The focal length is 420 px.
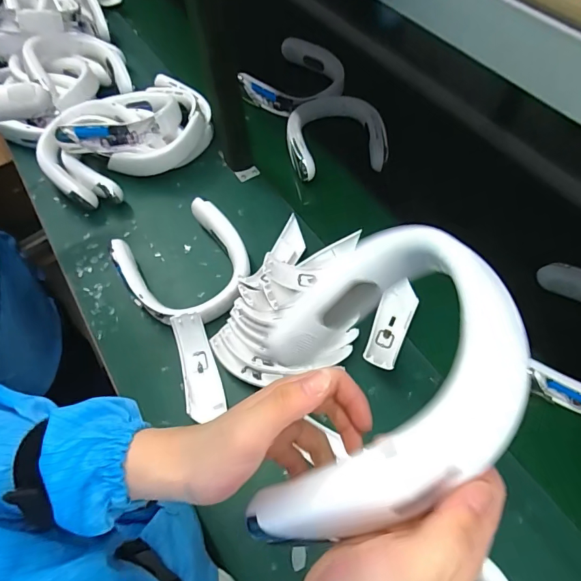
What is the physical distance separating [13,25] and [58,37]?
3.37 inches

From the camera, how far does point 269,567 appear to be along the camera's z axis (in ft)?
1.56

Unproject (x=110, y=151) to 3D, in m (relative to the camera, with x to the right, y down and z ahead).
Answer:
(-0.329, -0.255, 0.762)

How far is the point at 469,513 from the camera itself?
0.19m

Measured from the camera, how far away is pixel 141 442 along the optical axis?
243mm

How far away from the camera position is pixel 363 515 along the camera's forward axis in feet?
0.71

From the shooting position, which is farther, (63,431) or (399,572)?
(63,431)

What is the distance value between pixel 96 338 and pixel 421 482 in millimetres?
560

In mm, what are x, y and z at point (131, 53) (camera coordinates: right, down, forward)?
(-419, -623, 1094)

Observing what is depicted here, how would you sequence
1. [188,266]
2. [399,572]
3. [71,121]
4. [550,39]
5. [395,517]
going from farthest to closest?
[71,121] → [188,266] → [550,39] → [395,517] → [399,572]

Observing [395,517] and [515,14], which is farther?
[515,14]

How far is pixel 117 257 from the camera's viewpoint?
660 mm

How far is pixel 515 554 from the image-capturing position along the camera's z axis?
467mm

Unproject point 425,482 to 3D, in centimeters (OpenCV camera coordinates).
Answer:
(6.4, 9.1, 19.8)

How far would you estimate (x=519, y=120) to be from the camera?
1273mm

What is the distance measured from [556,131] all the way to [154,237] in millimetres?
1177

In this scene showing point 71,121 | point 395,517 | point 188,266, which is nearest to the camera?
point 395,517

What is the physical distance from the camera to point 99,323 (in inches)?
25.26

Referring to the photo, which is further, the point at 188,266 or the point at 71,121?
the point at 71,121

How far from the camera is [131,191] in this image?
787 mm

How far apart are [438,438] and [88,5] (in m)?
1.26

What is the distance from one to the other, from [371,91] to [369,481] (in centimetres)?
96.0

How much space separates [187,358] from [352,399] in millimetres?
386
